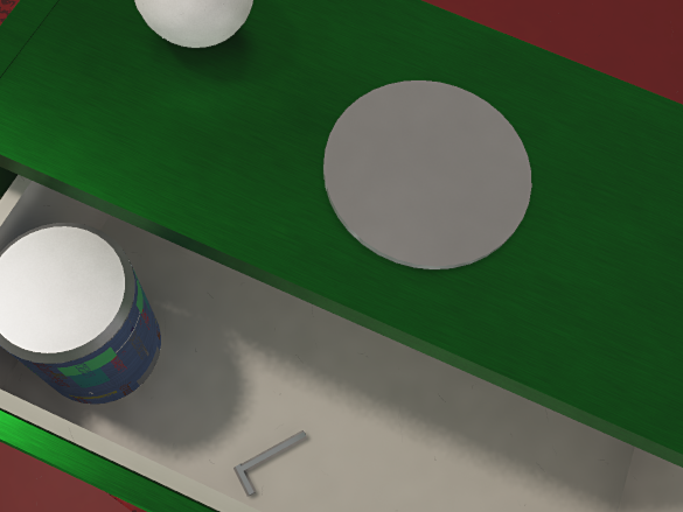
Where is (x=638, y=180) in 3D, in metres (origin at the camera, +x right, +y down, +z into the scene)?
(0.144, -0.037, 0.367)

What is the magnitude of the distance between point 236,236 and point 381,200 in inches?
2.67

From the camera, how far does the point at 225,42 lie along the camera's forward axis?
376 mm

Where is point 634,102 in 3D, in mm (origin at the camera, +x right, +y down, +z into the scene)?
(149, -78, 384)

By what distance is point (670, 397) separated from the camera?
32.8 cm

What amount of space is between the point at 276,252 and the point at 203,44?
0.10 metres

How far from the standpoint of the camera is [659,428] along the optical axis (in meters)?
0.32

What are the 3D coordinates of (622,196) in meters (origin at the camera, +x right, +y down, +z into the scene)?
(0.135, -0.029, 0.363)

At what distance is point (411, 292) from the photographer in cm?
33.5

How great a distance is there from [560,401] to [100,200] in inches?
8.69

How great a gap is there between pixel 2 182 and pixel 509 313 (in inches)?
10.57

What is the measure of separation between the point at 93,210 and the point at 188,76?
0.15 metres

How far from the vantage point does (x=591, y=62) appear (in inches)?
64.96

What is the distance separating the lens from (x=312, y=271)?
33.5cm

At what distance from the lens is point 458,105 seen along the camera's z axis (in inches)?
14.54

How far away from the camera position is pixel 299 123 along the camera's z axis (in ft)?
1.19

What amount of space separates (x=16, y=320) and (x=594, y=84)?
0.31 metres

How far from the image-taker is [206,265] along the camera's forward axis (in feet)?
1.64
